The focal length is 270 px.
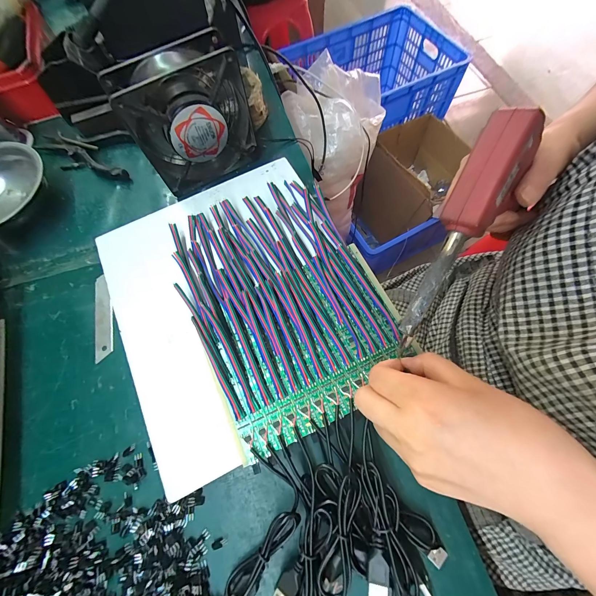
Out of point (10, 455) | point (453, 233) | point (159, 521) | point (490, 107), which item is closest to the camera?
point (453, 233)

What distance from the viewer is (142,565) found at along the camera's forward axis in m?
0.207

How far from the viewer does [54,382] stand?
26.7cm

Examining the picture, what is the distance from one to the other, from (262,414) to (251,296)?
0.324 ft

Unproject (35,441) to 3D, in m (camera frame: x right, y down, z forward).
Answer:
(-0.241, 0.132, 0.248)

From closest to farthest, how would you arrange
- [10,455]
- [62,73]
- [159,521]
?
[159,521] < [10,455] < [62,73]

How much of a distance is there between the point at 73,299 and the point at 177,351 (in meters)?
0.157

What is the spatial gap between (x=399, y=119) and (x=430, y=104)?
136 mm

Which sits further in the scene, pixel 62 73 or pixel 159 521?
pixel 62 73

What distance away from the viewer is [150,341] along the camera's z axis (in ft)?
0.793

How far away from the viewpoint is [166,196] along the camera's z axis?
338mm

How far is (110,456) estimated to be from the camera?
0.785ft

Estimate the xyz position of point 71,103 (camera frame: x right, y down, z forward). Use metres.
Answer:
(-0.304, -0.261, 0.362)

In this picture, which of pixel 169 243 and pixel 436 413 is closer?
pixel 436 413

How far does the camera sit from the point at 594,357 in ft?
0.473

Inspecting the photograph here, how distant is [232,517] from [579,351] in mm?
269

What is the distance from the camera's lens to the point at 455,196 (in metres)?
0.189

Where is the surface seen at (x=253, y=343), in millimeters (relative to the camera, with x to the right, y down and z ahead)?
(-39, 39, 234)

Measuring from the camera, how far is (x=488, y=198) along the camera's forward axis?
177mm

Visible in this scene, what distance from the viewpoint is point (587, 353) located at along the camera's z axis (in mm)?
148

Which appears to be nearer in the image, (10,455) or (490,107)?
(10,455)

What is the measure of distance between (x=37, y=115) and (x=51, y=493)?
47.7 centimetres

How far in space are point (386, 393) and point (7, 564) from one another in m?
0.322
